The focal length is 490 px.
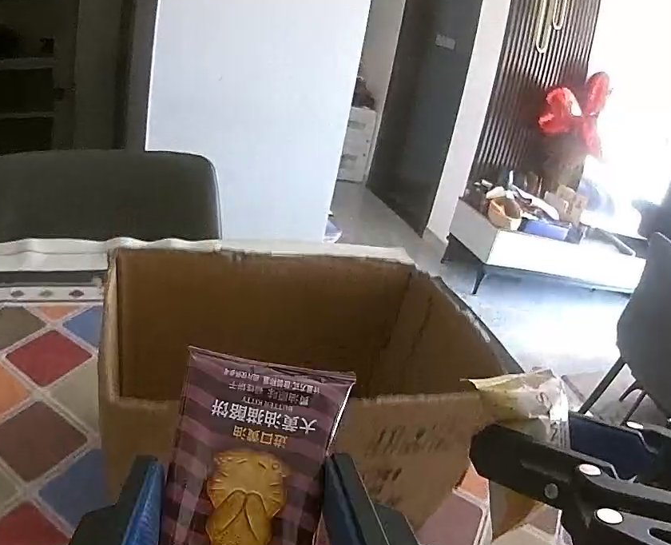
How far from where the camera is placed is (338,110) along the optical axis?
145.8cm

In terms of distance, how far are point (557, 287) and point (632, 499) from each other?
3.045 meters

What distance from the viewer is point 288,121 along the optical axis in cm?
142.1

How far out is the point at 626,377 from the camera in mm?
2132

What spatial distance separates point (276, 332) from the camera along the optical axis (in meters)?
0.373

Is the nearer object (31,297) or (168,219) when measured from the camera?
(31,297)

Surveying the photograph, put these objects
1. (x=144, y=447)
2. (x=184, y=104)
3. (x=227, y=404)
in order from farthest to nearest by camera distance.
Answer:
1. (x=184, y=104)
2. (x=144, y=447)
3. (x=227, y=404)

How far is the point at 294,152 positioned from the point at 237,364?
141.6 cm

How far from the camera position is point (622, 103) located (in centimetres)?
264.2

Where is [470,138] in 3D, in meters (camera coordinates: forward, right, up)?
(2.624, 0.768, 0.755)

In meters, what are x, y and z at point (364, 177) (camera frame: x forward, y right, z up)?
(3.847, 0.243, 0.748)

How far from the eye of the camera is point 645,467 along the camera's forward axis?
0.145m

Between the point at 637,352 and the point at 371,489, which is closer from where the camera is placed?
the point at 371,489

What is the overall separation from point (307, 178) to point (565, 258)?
1.771 m

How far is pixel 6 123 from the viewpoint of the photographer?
2603 millimetres

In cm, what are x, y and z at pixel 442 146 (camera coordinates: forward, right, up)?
(304.3, 70.4, 81.0)

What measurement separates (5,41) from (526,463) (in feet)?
11.998

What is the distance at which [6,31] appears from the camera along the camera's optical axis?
8.186ft

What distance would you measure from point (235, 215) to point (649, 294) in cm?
130.2

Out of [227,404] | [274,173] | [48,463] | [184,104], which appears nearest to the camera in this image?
[227,404]

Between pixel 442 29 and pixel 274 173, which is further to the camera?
pixel 442 29

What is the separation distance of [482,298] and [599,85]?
1488mm

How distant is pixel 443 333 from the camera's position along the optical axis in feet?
1.154
